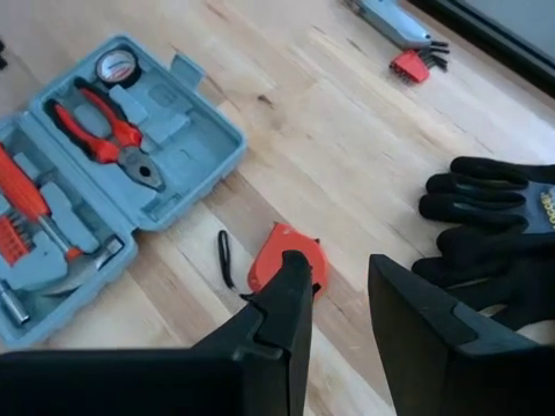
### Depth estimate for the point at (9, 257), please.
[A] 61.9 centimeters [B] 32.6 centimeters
B

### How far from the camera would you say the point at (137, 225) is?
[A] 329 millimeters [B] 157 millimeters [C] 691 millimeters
A

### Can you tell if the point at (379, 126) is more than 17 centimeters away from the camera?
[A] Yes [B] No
A

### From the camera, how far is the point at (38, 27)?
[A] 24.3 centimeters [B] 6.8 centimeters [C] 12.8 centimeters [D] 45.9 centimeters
D

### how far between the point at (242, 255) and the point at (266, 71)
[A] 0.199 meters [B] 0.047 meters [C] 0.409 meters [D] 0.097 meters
A

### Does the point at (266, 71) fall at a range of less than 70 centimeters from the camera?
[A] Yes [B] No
A

